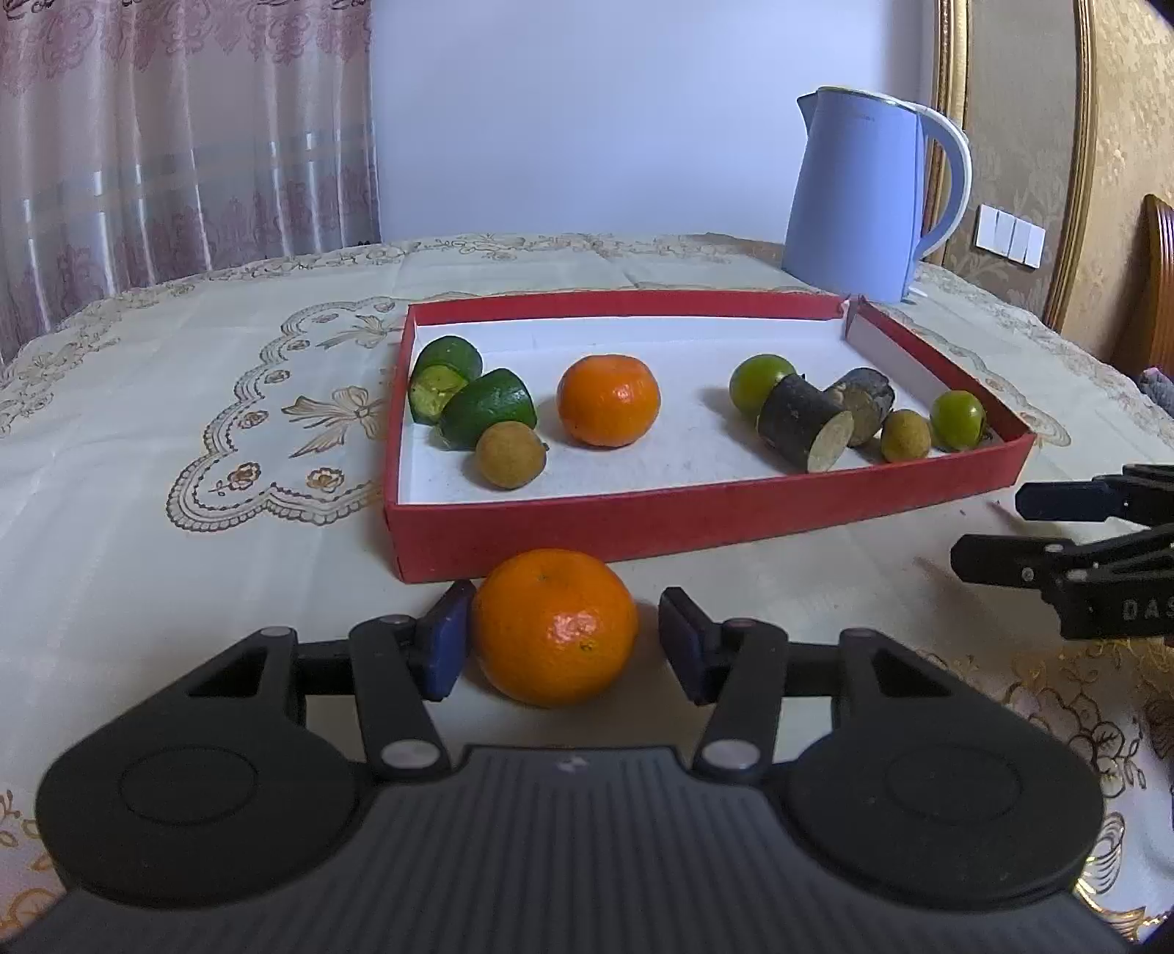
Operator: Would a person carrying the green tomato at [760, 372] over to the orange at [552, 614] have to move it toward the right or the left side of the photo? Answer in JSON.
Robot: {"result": "left"}
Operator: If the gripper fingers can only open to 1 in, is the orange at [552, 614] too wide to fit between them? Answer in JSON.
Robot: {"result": true}
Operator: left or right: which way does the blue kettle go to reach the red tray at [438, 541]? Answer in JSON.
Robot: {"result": "left"}
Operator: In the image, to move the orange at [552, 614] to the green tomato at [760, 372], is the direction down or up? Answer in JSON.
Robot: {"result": "up"}
